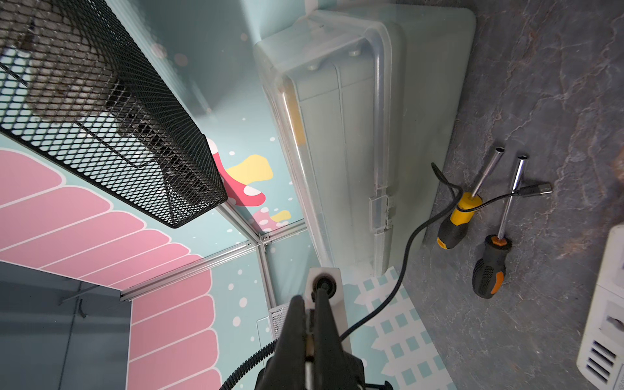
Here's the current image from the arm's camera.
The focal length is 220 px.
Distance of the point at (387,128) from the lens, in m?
0.237 m
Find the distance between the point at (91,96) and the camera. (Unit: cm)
17.0 cm
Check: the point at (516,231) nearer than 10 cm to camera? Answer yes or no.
no
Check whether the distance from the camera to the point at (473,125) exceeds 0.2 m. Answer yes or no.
yes
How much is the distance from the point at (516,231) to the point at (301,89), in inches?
11.2 in
